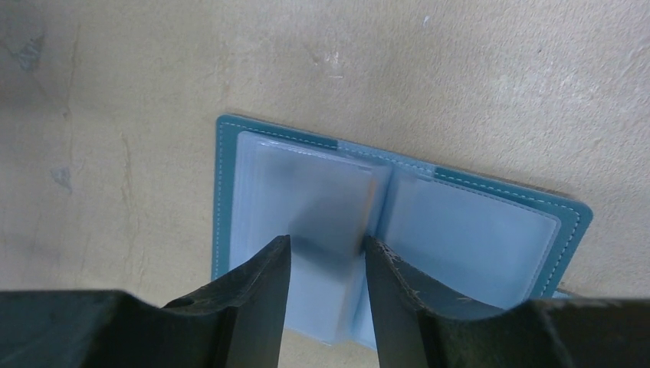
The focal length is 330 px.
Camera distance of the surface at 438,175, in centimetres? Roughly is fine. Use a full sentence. In this image, the depth of the surface at 438,175 is roughly 14 cm.
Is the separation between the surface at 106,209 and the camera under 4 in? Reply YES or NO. NO
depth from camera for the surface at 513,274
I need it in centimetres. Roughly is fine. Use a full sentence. From the lens, the surface at 513,274 is about 14 cm away.
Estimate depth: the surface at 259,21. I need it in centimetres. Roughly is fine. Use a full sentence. From where the picture was taken, the surface at 259,21 is about 14 cm away.
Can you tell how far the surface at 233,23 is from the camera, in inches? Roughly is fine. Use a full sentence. The surface at 233,23 appears at a camera distance of 6 in.
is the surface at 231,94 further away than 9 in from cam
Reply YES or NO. NO
